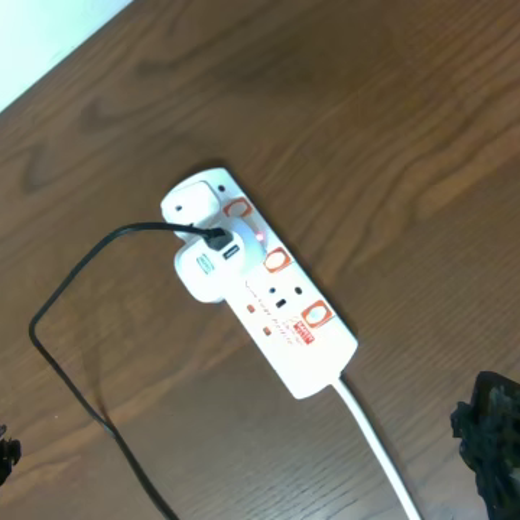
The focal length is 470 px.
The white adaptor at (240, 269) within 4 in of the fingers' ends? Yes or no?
no

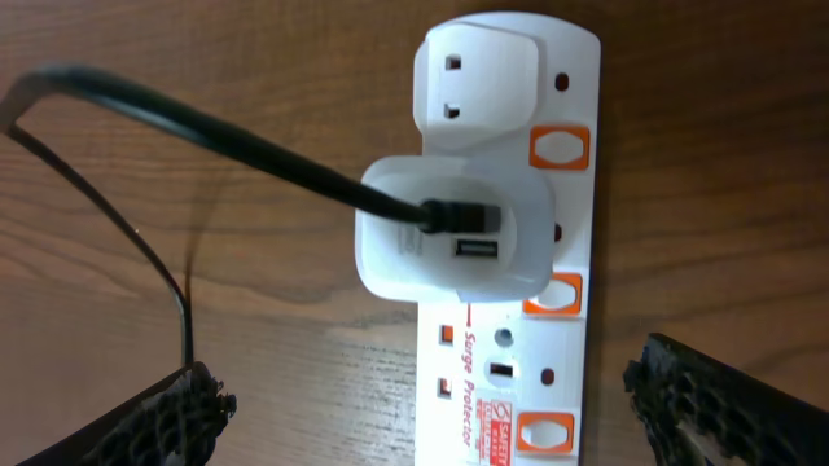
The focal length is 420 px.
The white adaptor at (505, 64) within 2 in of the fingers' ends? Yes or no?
no

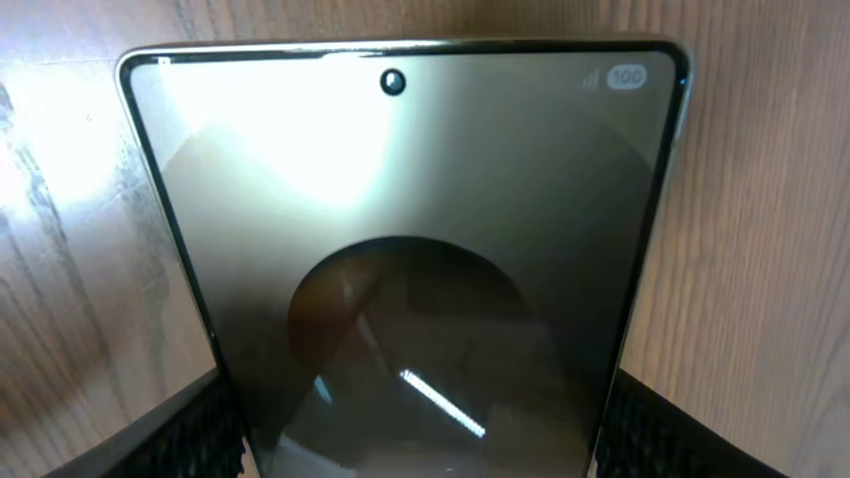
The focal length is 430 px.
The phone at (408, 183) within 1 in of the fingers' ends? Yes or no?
no

